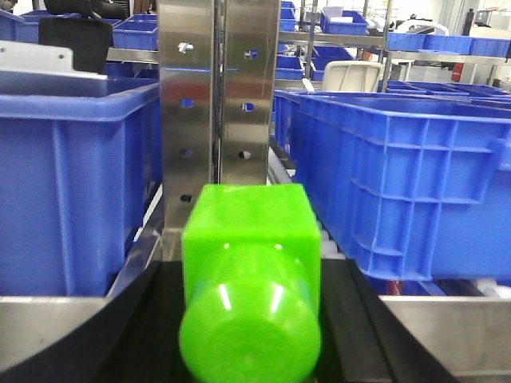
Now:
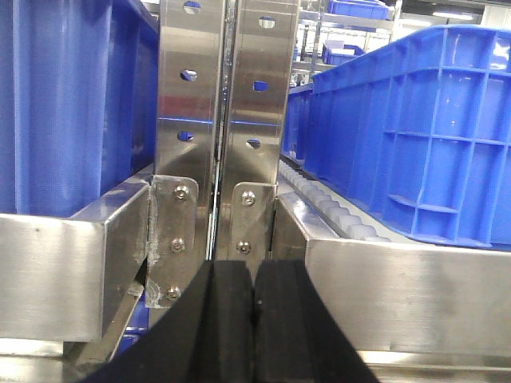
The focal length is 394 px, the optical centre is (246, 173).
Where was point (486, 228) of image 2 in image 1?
[427, 264]
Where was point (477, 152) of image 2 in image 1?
[419, 206]
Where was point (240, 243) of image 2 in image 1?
hidden
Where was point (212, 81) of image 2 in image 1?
[205, 156]
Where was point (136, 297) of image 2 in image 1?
hidden
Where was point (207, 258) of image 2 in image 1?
hidden
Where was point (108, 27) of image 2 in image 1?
[121, 138]
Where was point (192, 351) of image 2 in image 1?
on the gripper
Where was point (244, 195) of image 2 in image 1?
hidden
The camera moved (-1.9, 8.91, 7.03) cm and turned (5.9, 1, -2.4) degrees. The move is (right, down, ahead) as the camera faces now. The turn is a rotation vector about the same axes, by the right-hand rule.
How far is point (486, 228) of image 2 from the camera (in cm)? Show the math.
Same point in image 1: (427, 264)
Lens distortion: small
With the camera's turn undone = (427, 264) rotated by (-5.9, -1, 2.4) degrees = (419, 315)
Disparity in y = 315 - 228 = 87 px
Pixels from centre = 315 - 173 = 142 px
Depth = (focal length * move down - pixels from centre * move ahead) / disparity = (394 * 8.91 - 142 * 7.03) / 87 = (3510.54 - 998.26) / 87 = 2512.28 / 87 = 28.9 cm
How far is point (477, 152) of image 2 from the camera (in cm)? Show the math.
Same point in image 1: (419, 206)
Lens distortion: small
With the camera's turn undone = (419, 206) rotated by (-5.9, -1, 2.4) degrees = (411, 254)
Disparity in y = 254 - 152 = 102 px
Pixels from centre = 254 - 173 = 81 px
Depth = (focal length * move down - pixels from centre * move ahead) / disparity = (394 * 8.91 - 81 * 7.03) / 102 = (3510.54 - 569.43) / 102 = 2941.11 / 102 = 28.8 cm
